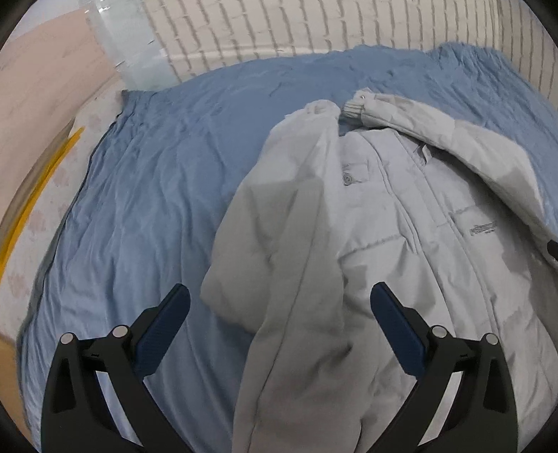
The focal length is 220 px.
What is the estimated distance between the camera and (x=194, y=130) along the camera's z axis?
572 millimetres

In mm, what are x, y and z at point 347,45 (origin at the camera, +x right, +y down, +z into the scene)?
(342, -909, 788)

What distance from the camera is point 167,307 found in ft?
0.271

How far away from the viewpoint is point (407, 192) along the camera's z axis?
0.265 metres

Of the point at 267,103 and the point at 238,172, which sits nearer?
the point at 238,172

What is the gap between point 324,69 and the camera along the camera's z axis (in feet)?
2.096

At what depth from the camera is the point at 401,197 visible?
10.31 inches

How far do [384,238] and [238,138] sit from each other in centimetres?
39.7

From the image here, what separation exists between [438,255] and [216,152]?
1.534 feet

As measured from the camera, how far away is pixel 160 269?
341 mm

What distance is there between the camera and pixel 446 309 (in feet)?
0.579

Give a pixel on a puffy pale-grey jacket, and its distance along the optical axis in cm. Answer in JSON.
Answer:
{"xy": [368, 246], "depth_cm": 21.2}

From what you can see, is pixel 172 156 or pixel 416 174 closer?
pixel 416 174

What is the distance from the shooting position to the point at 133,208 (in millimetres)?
451

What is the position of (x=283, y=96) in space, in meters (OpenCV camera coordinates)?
(0.014, -0.376, 0.560)

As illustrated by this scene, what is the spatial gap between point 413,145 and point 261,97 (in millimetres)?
471

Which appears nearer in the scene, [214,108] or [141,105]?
[214,108]

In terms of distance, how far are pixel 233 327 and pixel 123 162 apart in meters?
0.699
